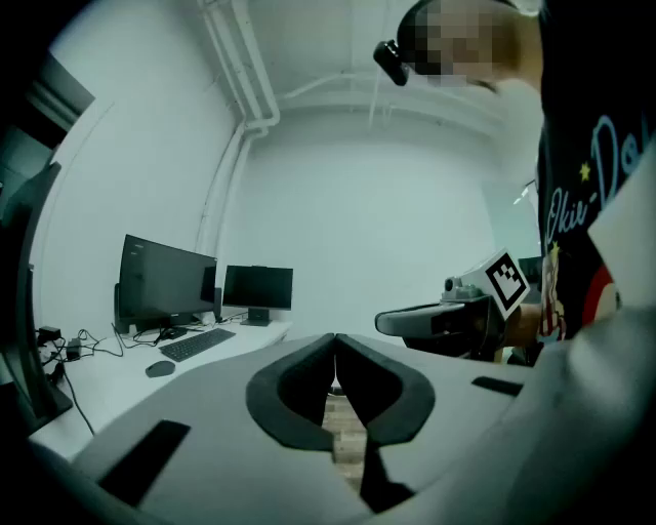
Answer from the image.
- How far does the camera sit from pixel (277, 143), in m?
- 1.68 meters
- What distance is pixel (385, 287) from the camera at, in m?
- 1.32 meters
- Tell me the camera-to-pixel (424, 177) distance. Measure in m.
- 1.48 meters
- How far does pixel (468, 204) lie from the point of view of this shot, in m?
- 1.39 meters
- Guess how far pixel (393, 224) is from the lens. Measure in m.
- 1.41 meters
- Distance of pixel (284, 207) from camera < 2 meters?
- yes
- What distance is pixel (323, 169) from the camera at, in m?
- 1.55 meters
